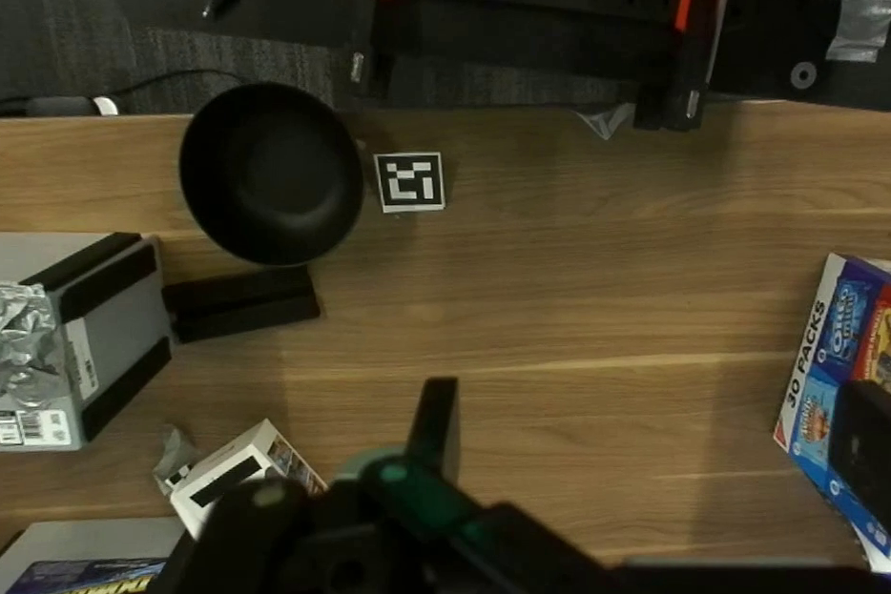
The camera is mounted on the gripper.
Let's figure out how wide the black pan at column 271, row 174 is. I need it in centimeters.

about 17.0 centimeters

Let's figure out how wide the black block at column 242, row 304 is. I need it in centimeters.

about 6.3 centimeters

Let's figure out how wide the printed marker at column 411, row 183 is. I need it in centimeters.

about 6.7 centimeters

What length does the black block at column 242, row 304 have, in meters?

about 0.158 meters

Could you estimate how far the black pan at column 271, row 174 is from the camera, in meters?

about 0.720 meters

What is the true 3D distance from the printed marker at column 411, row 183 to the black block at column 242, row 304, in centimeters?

about 23.3 centimeters

